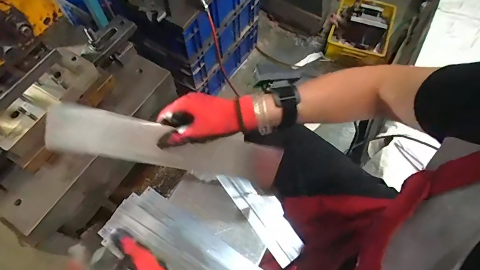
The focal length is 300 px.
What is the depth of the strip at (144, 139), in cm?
42.7
